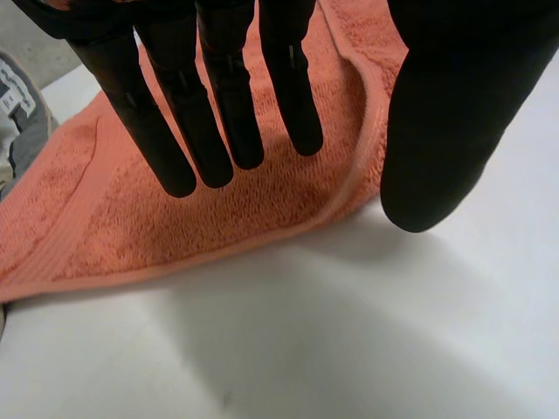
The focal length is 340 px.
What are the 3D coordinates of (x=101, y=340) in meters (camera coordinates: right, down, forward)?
(-0.077, 0.056, 0.147)

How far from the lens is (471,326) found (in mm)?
109

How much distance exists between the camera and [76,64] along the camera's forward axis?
53.9 centimetres

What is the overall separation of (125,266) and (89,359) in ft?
0.137

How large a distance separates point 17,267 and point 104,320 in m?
0.067

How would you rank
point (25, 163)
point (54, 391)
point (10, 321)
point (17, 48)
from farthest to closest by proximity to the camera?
point (17, 48) → point (25, 163) → point (10, 321) → point (54, 391)

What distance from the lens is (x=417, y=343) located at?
0.360ft

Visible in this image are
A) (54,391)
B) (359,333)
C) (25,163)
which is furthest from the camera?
(25,163)

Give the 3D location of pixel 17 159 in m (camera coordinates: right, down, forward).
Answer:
(-0.223, -0.045, 0.287)

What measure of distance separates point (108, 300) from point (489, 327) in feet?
0.508

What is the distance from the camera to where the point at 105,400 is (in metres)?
0.128

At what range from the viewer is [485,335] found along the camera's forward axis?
0.349 ft

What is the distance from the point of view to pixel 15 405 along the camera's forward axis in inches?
5.53

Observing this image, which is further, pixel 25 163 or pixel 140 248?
pixel 25 163

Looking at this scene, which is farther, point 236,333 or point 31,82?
point 31,82

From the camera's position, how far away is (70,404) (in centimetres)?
13.3

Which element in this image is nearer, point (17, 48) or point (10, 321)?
point (10, 321)

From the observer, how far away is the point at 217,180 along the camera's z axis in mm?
132

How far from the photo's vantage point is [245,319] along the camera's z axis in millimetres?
131

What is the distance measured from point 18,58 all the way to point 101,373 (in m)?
0.553

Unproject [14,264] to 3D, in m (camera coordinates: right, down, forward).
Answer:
(-0.141, 0.028, 0.180)

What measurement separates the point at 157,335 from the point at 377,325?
0.087 m
